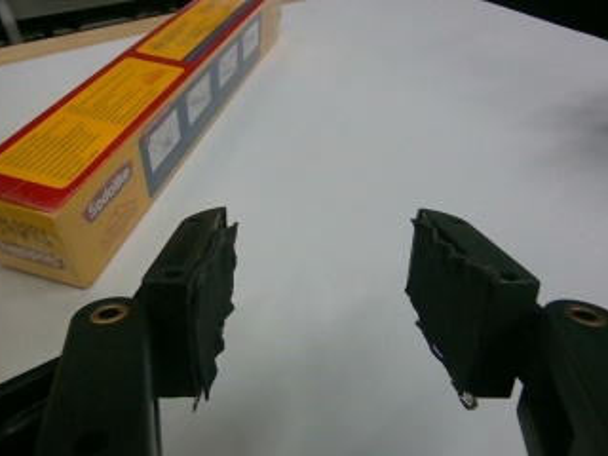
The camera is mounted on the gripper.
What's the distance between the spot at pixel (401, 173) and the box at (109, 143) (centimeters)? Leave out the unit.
18.0

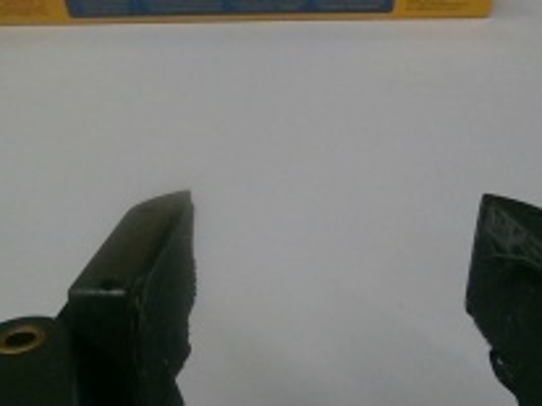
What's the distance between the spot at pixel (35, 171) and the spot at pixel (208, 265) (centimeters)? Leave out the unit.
10.8

